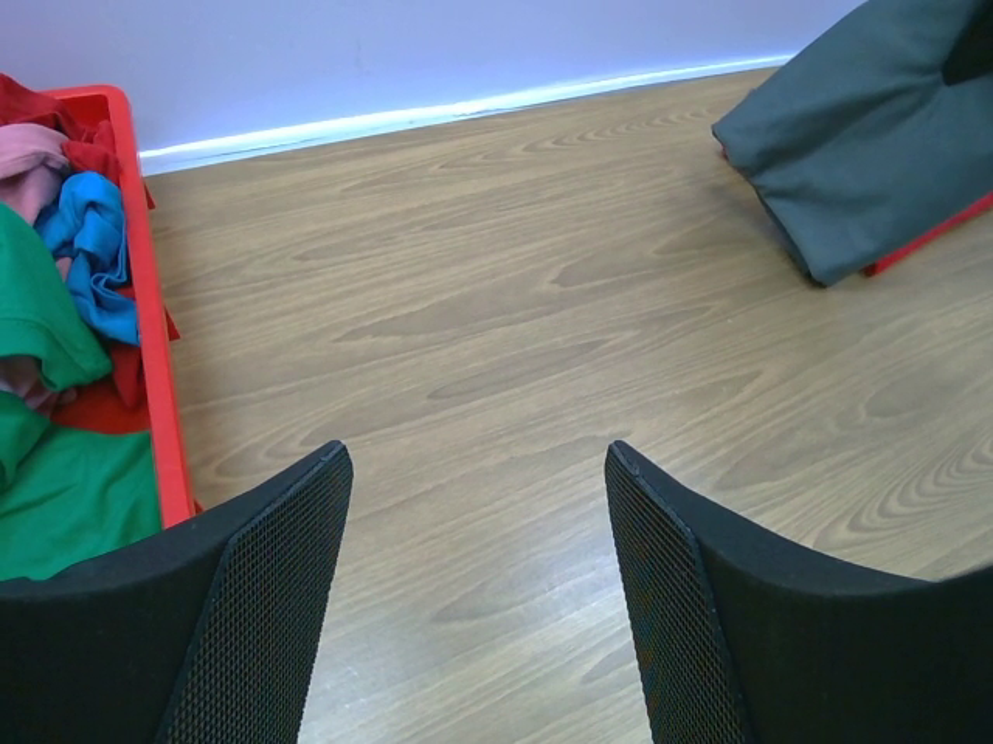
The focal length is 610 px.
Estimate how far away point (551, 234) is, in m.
0.56
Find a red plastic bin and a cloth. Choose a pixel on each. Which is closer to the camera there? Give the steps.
Red plastic bin: at (95, 104), depth ≈ 47.7 cm
Cloth: at (81, 228), depth ≈ 38.6 cm
Compare the depths: 38.6 < 47.7
Answer: cloth
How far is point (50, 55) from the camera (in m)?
0.47
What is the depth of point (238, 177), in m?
0.56
